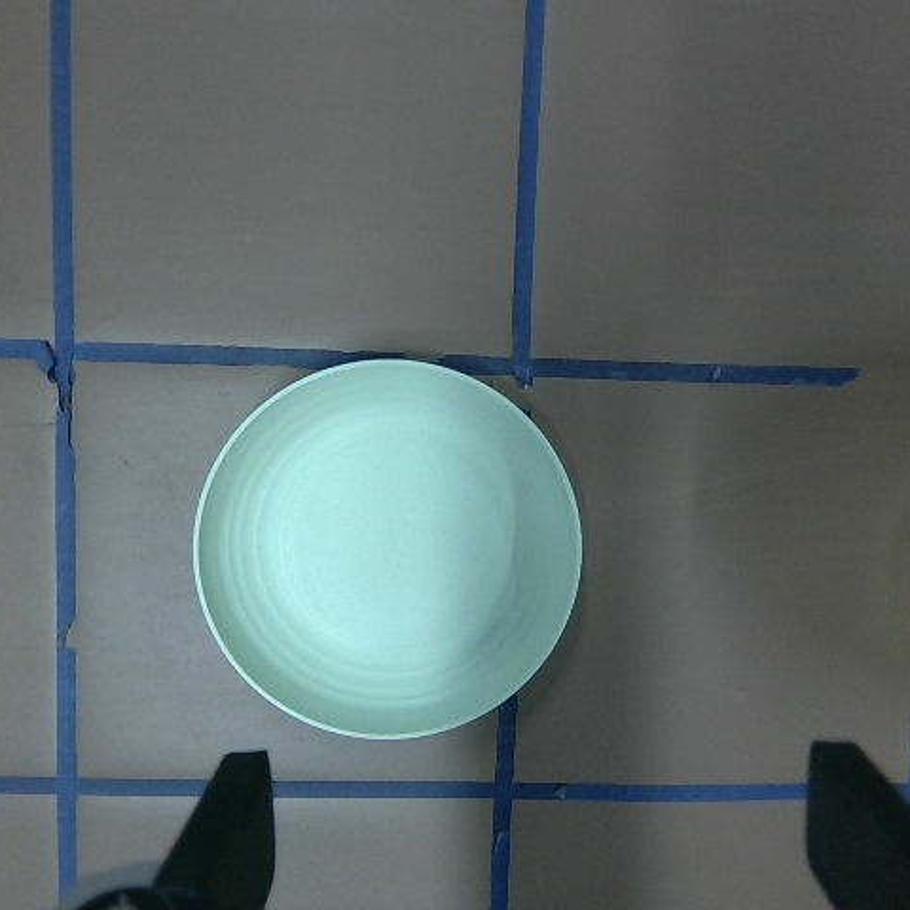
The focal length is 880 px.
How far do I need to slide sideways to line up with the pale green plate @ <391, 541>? 2.2 in left
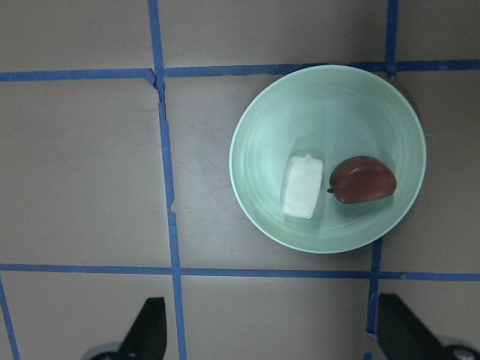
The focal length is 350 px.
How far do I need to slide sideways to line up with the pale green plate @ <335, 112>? 3.3 in right
